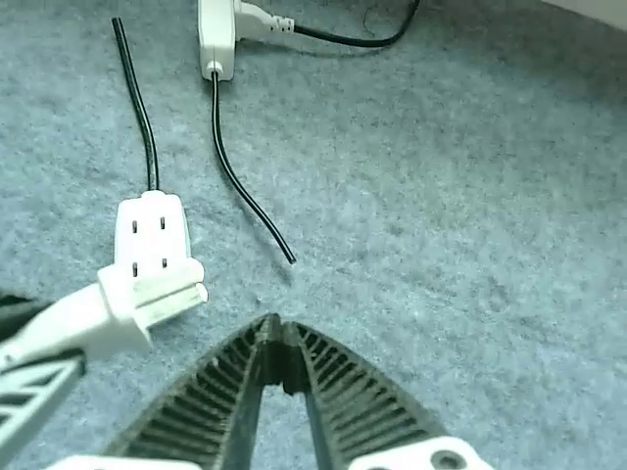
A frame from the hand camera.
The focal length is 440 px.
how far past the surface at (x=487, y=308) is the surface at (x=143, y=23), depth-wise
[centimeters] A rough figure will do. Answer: About 5 cm.
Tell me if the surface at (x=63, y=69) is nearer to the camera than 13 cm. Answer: No.
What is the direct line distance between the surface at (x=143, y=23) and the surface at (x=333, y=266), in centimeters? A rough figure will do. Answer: About 20 cm.
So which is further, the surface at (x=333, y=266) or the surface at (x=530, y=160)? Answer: The surface at (x=530, y=160).
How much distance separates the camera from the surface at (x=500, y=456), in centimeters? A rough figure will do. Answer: About 20 cm.
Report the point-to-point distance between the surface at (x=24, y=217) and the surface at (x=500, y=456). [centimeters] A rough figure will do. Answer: About 25 cm.
